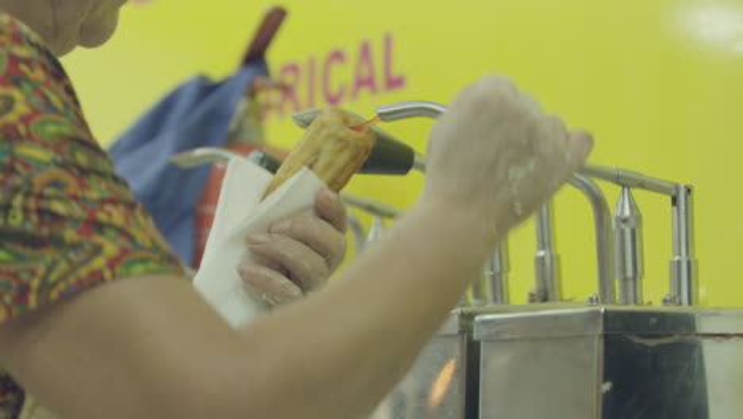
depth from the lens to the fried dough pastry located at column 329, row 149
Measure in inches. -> The camera is 53.8 inches from the fried dough pastry located at column 329, row 149.
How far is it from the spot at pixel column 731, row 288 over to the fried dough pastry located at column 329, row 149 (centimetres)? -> Estimated: 61.6 centimetres.
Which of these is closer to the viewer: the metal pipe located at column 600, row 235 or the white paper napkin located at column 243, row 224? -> It's the white paper napkin.
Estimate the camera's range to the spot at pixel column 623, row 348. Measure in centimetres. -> Close to 137.0 centimetres.
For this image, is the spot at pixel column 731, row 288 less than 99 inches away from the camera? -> Yes.
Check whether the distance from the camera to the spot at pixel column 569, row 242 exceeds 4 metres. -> No.
